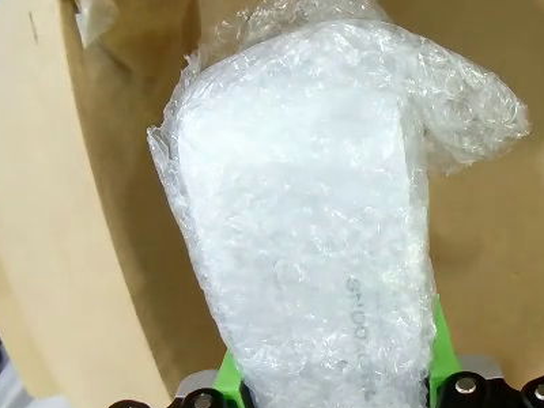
### Guess how far the point at x=188, y=269 is from the lens. Give it in meters. No need to be exact. Format: JSON
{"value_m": 0.18}

### i need the depth for the point at x=150, y=328
Give it in meters. No need to be exact. Format: JSON
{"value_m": 0.17}

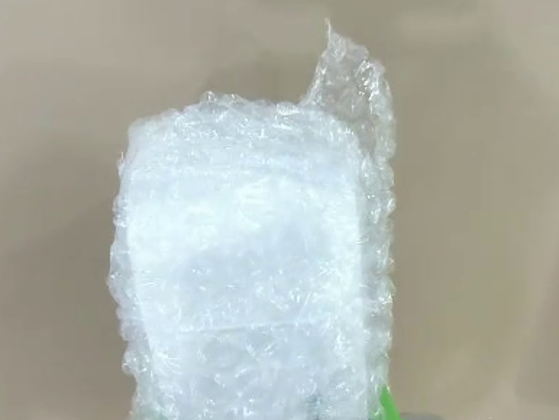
### Guess how far the point at x=255, y=419 is from the lens. Give it in meters. No need to be exact. Format: JSON
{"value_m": 0.11}

### i need the depth for the point at x=275, y=175
Give it in meters. No need to be exact. Format: JSON
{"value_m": 0.10}

